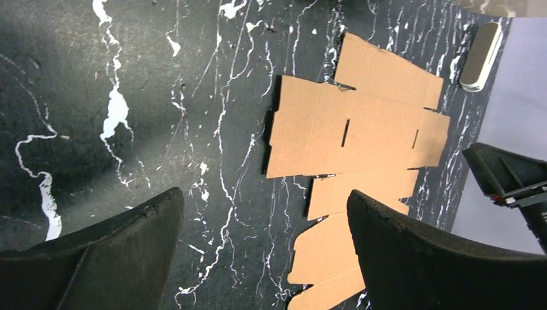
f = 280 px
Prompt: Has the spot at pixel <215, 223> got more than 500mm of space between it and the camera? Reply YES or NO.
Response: NO

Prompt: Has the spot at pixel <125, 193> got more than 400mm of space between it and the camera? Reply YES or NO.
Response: NO

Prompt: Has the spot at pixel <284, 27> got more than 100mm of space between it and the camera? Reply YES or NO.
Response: YES

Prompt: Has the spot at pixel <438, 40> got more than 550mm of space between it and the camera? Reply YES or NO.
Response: NO

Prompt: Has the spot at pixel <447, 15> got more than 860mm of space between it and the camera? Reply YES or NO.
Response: NO

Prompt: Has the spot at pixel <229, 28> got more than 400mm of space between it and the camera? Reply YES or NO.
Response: NO

